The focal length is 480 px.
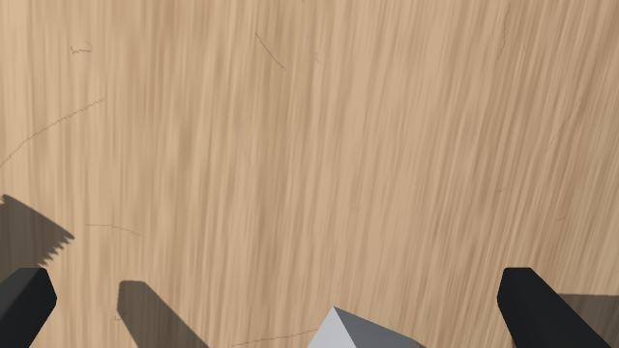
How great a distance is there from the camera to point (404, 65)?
130 millimetres

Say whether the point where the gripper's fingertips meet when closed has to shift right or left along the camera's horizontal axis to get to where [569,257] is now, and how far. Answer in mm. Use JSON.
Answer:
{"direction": "right", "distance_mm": 98}

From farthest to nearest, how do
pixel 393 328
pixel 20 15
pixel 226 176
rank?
1. pixel 393 328
2. pixel 226 176
3. pixel 20 15

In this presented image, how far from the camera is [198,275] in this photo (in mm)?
132

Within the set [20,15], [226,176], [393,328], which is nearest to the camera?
[20,15]

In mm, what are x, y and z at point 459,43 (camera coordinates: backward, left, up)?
(-132, -42, 36)

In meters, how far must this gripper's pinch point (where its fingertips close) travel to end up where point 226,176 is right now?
0.034

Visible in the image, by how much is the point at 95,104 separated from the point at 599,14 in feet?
0.468

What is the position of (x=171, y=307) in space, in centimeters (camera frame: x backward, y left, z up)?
(-13.2, 3.8, -3.7)

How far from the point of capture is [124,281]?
12.7cm

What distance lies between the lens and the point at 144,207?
0.122 meters

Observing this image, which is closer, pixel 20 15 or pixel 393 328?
pixel 20 15

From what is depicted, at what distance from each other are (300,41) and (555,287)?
0.125 metres

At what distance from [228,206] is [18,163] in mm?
51

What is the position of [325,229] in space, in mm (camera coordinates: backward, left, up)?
(-138, -5, -16)

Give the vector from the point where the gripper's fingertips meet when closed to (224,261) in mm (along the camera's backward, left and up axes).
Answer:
(-28, 16, 0)

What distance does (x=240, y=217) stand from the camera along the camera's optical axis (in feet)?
0.426

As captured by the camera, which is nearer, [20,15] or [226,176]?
[20,15]

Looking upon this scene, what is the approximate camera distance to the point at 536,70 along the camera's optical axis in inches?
5.54

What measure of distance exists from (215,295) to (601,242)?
0.438 feet

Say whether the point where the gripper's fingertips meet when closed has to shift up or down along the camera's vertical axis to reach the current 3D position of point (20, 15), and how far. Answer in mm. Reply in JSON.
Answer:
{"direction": "up", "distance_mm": 59}

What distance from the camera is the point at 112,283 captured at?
126 mm

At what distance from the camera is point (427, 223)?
0.146 meters

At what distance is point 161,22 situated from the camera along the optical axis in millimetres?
111

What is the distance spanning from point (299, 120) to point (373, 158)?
0.97 inches

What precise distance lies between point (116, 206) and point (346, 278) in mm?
69
